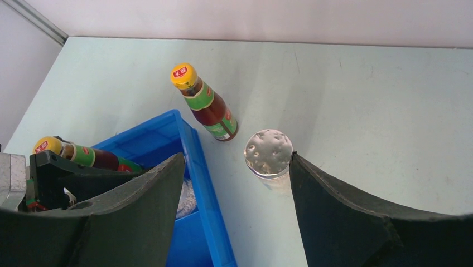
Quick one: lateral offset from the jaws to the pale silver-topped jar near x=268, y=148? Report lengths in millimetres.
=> 36 millimetres to the right.
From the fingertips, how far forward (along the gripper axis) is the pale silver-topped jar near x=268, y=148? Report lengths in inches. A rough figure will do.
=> 3 inches.
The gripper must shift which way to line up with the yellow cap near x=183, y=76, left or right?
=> Left.
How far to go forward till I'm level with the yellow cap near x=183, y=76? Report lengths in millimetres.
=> 158 millimetres.
